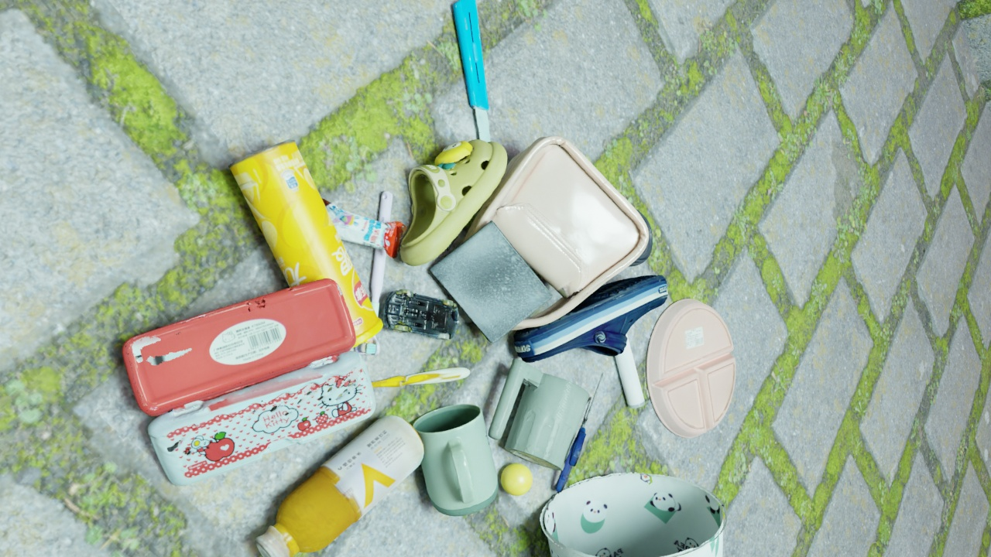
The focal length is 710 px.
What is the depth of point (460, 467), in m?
0.760
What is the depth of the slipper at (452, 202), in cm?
82.4
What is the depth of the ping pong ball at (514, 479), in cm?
89.9
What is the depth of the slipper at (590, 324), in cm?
95.4
